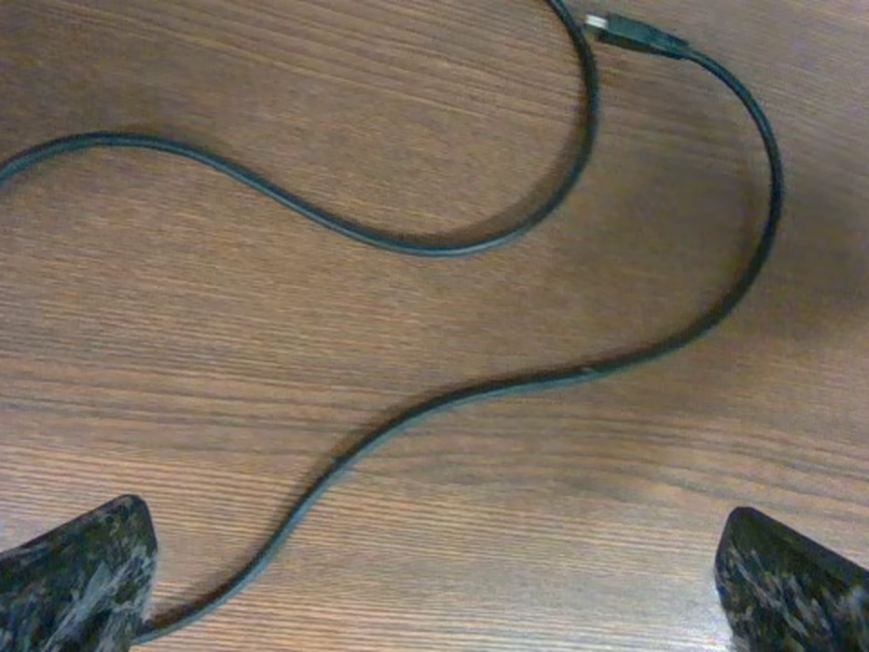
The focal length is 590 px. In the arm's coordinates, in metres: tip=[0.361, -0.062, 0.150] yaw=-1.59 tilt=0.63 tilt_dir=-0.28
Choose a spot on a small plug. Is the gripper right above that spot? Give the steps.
Small plug: pixel (618, 29)
Where the gripper would land: (375, 460)
Error right in the image ≈ 0.114 m
Error up in the image ≈ 0.212 m
Image right, in the arm's axes = (cos(yaw), sin(yaw)) = (cos(-1.59), sin(-1.59)) = (-0.019, -1.000)
Image up, in the arm's axes = (-sin(yaw), cos(yaw)) = (1.000, -0.019)
Move = error right × image right + error up × image up = 0.114 × (-0.019, -1.000) + 0.212 × (1.000, -0.019) = (0.210, -0.118) m
Target = tip + move = (0.361, -0.062) + (0.210, -0.118) = (0.571, -0.180) m
Distance to move = √(0.210² + (-0.118)²) = 0.241 m
Lined up (within 0.02 m)? 0.241 ≥ 0.02, so no
